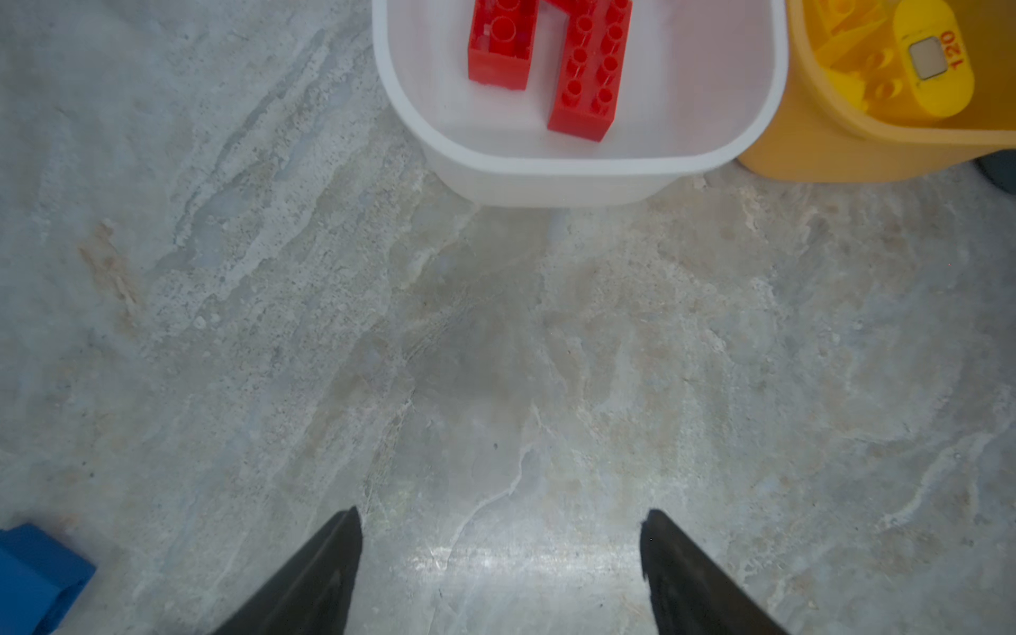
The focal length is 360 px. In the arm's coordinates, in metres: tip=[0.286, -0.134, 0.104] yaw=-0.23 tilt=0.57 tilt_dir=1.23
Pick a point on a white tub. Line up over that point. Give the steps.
White tub: at (704, 78)
Going straight down, the gripper lands at: (483, 449)
Error right in the image: about 0.110 m
Error up in the image: about 0.174 m
Image right, in the arm's axes = (cos(yaw), sin(yaw)) = (cos(-0.23), sin(-0.23)) = (0.974, -0.228)
Image up, in the arm's axes = (-sin(yaw), cos(yaw)) = (0.228, 0.974)
Move = error right * image right + error up * image up = 0.110 * (0.974, -0.228) + 0.174 * (0.228, 0.974) = (0.147, 0.144) m
New position = tip + move = (0.286, -0.134) + (0.147, 0.144) = (0.433, 0.010) m
Distance to move = sqrt(0.147^2 + 0.144^2) = 0.206 m
Lined up before moving (within 0.02 m)? 0.206 >= 0.02, so no
